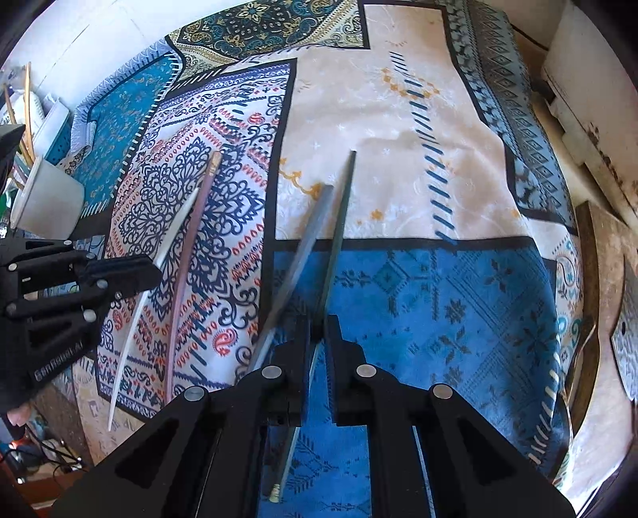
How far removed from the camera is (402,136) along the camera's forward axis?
0.14 m

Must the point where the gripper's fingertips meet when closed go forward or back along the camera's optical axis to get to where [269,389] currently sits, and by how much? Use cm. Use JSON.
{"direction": "back", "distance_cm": 5.9}

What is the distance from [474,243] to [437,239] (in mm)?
25

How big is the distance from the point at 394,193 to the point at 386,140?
1.65 inches

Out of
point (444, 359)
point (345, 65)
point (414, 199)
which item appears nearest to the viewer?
point (444, 359)

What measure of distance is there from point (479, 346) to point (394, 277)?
0.07 m

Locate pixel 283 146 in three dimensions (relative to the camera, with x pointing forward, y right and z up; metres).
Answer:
(0.155, -0.019, 0.080)

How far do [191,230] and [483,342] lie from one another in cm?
19.8

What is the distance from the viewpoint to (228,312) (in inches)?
5.45

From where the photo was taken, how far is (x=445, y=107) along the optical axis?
0.465ft

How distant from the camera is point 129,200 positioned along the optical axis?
17.8 centimetres

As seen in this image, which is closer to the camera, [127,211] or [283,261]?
[283,261]

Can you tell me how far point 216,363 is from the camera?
132 millimetres

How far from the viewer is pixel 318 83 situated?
0.560 feet

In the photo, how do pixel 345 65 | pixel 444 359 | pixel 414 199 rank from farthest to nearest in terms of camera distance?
pixel 345 65, pixel 414 199, pixel 444 359

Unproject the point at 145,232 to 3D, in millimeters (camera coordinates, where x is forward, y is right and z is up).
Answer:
(164, -134, 25)

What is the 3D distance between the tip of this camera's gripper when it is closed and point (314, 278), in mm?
29

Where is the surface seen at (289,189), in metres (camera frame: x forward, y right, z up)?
(0.147, -0.014, 0.046)

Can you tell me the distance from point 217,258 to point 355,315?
0.09 meters

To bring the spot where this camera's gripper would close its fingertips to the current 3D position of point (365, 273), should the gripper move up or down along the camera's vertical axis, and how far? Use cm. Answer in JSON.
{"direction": "up", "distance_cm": 3.1}

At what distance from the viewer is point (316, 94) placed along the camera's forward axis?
0.17 meters

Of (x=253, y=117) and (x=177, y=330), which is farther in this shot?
(x=253, y=117)

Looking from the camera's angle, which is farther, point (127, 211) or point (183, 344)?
point (127, 211)

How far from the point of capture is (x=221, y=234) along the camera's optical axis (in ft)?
0.49

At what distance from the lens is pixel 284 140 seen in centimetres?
15.7

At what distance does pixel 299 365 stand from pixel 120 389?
0.592 ft

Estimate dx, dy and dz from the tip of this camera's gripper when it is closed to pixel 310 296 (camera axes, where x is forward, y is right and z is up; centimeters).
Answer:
(0.4, -0.2, 1.8)
